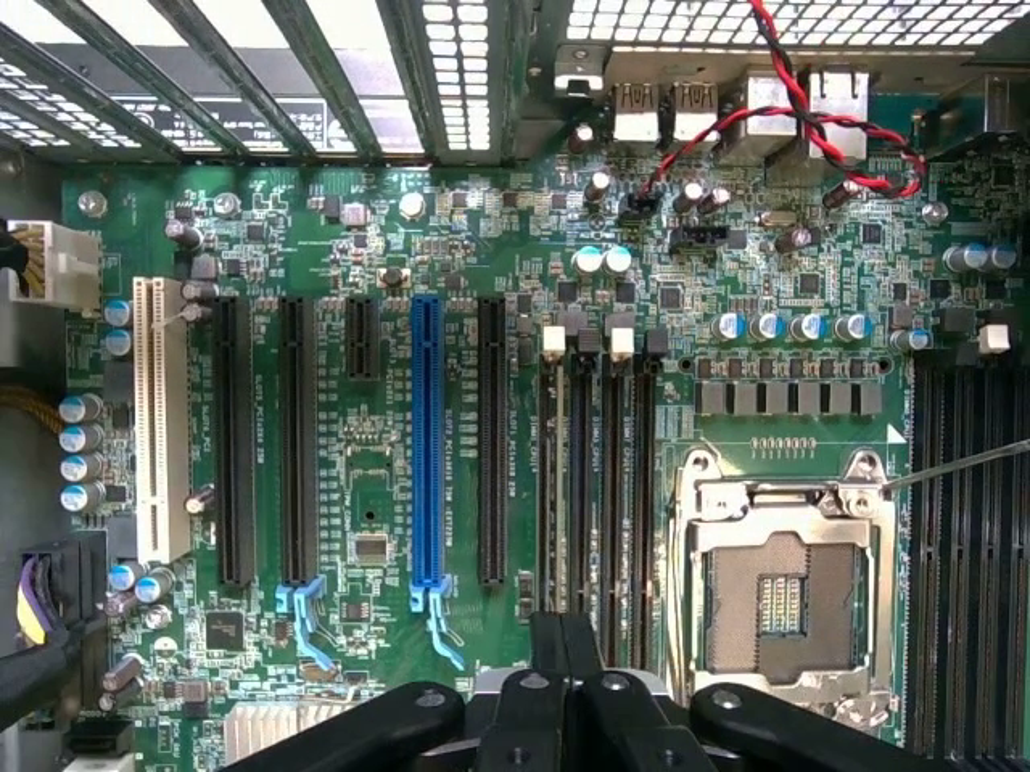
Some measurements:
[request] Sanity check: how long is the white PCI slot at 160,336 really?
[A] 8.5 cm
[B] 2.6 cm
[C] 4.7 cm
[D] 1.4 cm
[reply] [A]
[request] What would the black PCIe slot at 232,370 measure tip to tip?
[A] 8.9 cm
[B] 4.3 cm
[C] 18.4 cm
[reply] [A]
